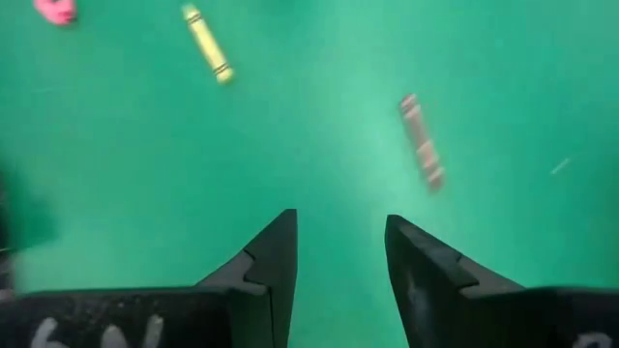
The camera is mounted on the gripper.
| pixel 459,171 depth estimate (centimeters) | 30.5 |
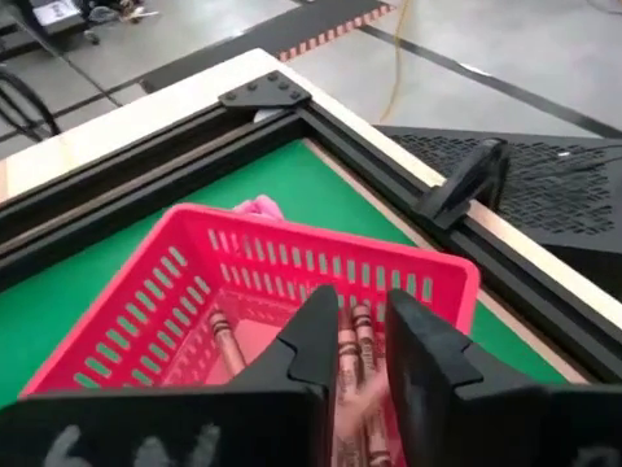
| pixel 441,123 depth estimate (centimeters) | 167.4 |
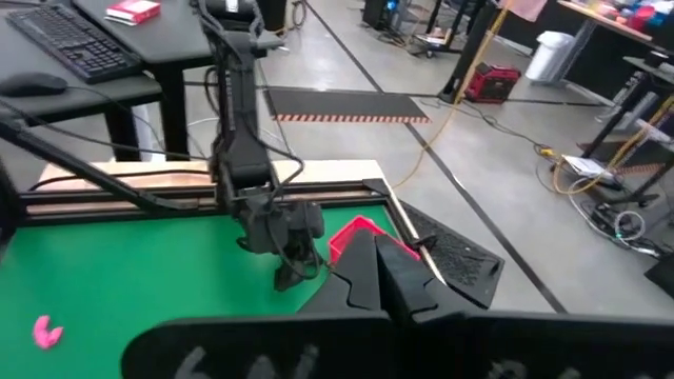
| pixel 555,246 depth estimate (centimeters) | 220.5 |
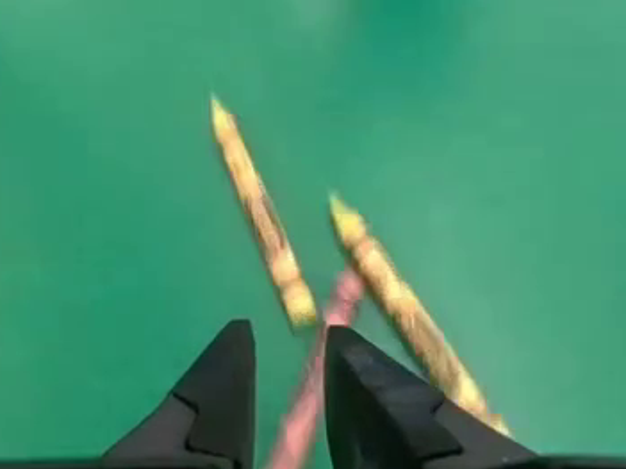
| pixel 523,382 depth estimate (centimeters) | 17.9 |
